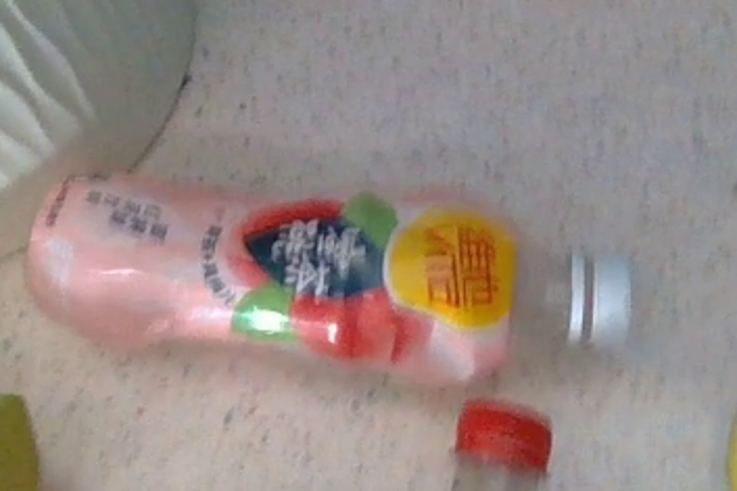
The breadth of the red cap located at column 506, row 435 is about 1.8 cm.
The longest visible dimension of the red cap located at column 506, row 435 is 2.9 cm.
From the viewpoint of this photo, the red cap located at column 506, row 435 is 24.9 cm away.
